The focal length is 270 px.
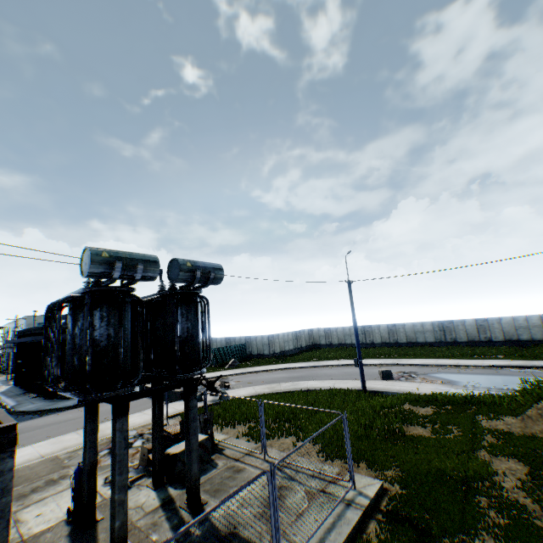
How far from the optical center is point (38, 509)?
346 inches

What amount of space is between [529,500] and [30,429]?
25197 millimetres

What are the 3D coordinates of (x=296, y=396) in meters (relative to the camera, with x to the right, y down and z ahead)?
(1.70, 8.48, 18.41)

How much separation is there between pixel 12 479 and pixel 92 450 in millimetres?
3071

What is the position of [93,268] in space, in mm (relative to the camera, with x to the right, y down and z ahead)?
(-4345, -73, 6637)

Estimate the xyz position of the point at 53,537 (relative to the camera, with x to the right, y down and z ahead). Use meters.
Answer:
(-6.01, 7.31, 7.46)

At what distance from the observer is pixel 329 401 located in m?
16.1

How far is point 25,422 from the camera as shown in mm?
19297

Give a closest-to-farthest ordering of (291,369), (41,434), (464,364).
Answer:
(41,434) → (464,364) → (291,369)

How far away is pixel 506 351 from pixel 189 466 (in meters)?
33.7

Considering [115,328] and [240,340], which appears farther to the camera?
[240,340]

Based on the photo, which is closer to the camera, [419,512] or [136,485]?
[419,512]

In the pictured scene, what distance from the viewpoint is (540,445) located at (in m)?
9.07

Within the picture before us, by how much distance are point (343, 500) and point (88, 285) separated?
9.97m

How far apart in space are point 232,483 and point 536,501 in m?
8.57

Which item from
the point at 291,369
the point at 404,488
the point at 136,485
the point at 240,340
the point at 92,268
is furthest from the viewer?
the point at 240,340

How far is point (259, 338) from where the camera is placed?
137 ft

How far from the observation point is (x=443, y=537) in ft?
21.1

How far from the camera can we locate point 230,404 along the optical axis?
18.0 meters

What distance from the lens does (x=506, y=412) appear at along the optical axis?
36.2 feet

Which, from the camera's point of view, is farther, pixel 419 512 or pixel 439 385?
pixel 439 385

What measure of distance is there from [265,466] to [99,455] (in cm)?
803

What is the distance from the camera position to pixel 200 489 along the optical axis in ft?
29.8
